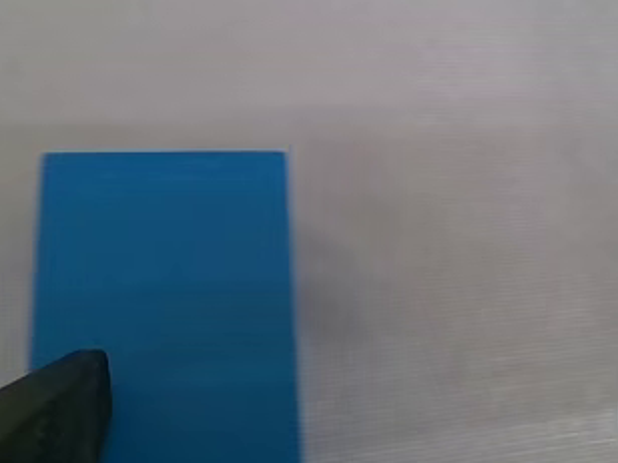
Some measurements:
The range from the camera to the spot at [25, 25] is 0.180 m.
From the viewpoint of this photo, the spot at [540, 115] is 0.187 m away.
The real-world distance between the spot at [239, 27] and the spot at [25, 25] is approximately 0.050 m.
The camera's distance to the spot at [334, 79] comes out to 0.184 m.
Measured from the camera, the spot at [239, 27] is 0.187 m away.
The picture puts the spot at [446, 163] at a depth of 0.179 m.
Measured from the camera, the spot at [31, 153] is 0.167 m away.
